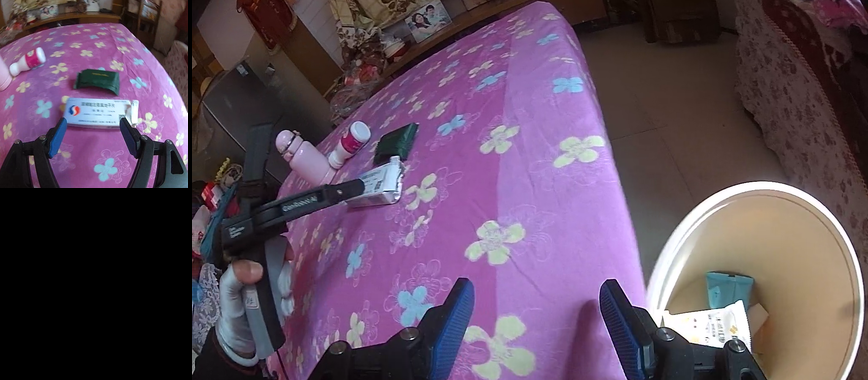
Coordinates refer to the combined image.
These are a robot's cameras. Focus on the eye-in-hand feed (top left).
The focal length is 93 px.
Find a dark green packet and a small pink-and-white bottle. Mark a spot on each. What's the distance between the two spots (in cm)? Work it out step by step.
Dark green packet: pixel (98, 82), depth: about 17.5 cm
Small pink-and-white bottle: pixel (28, 61), depth: about 18.6 cm
Gap in the image plane: about 18.5 cm
Depth gap = 18.6 - 17.5 = 1.1 cm
Total distance = sqrt(gap in the image plane^2 + depth gap^2) = sqrt(18.5^2 + 1.1^2) = 18.5 cm
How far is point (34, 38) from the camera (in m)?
0.350
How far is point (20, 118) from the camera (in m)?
0.147
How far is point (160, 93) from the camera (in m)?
0.191
